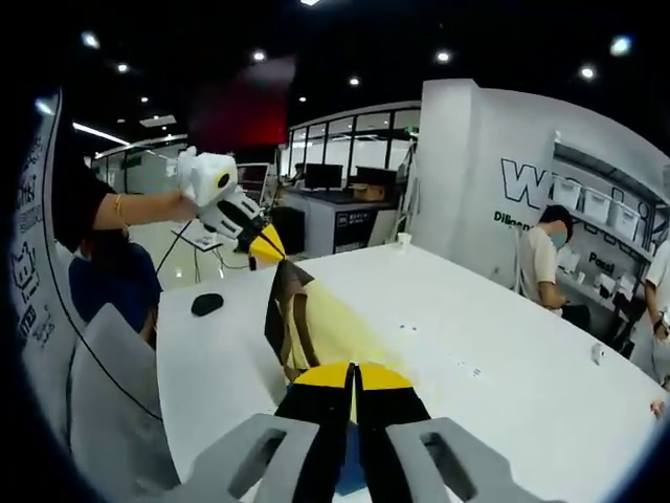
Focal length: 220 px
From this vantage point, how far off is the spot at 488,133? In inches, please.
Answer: That's 75.5 in.
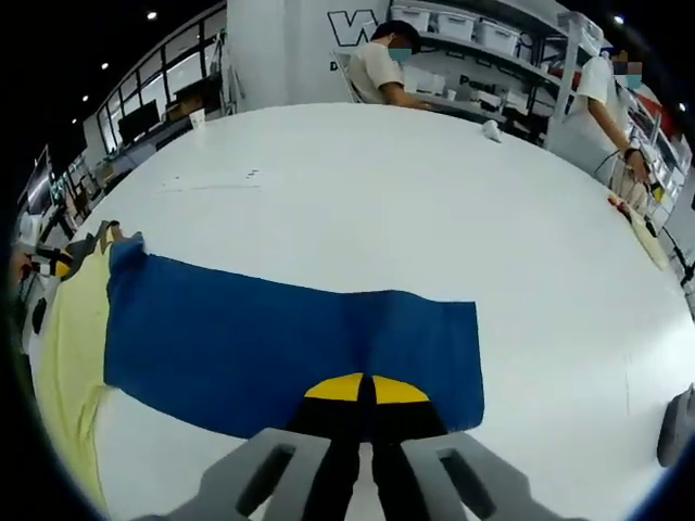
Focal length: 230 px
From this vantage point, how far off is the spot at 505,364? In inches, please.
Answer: That's 4.4 in.
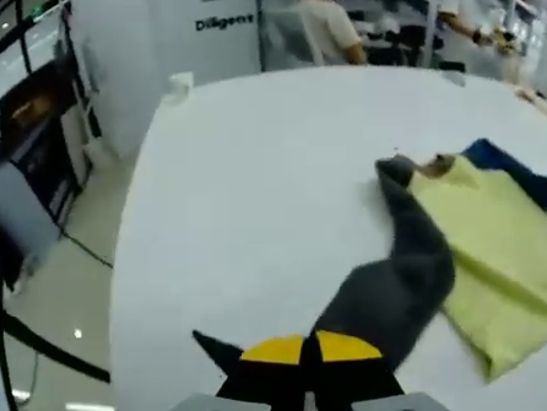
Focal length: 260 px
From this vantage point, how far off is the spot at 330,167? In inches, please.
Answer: That's 16.1 in.
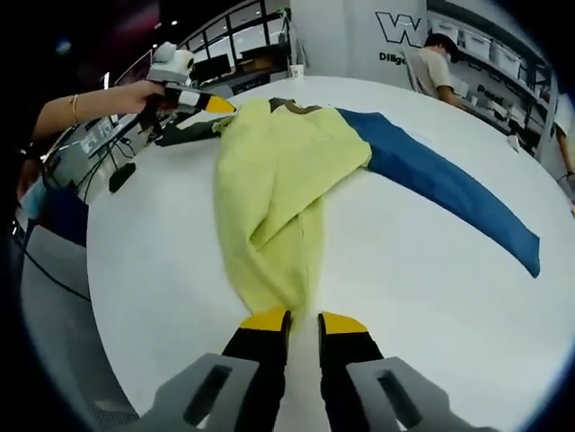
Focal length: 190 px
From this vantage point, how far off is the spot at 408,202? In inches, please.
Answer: That's 7.0 in.
